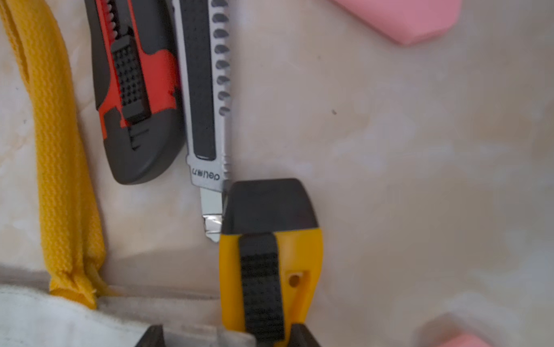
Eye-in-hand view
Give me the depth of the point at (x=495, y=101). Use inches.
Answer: 4.3 in
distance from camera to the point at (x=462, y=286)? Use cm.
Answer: 10.6 cm
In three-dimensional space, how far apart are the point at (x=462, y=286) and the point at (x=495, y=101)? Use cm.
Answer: 6.0 cm
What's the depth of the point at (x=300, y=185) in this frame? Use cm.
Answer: 10.6 cm
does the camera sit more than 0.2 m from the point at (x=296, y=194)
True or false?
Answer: False
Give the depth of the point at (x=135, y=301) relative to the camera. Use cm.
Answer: 10.9 cm
